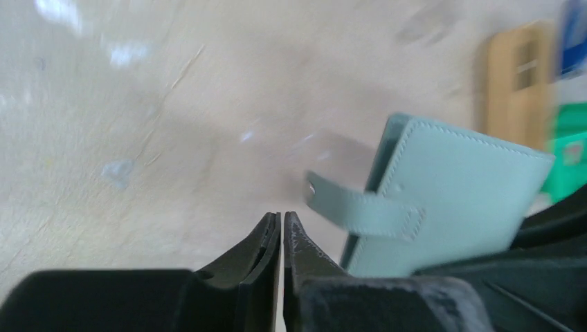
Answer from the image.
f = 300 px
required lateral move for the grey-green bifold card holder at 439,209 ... Right
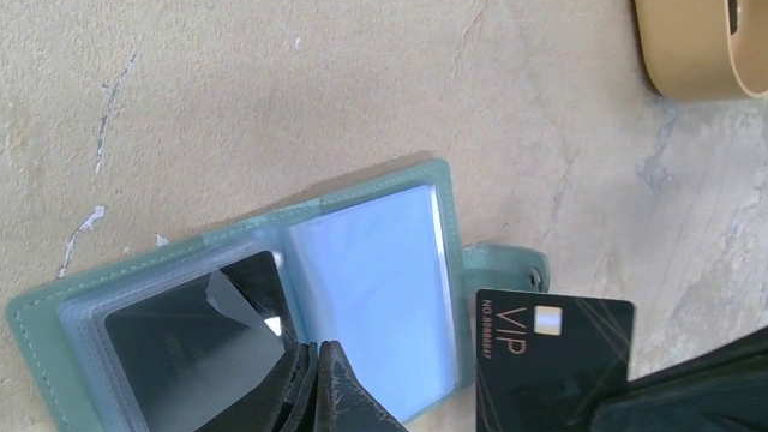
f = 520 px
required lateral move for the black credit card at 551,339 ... Right
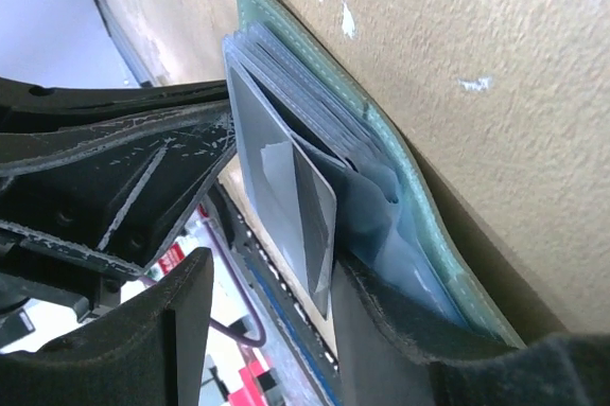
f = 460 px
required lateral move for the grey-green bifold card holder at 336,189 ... Right
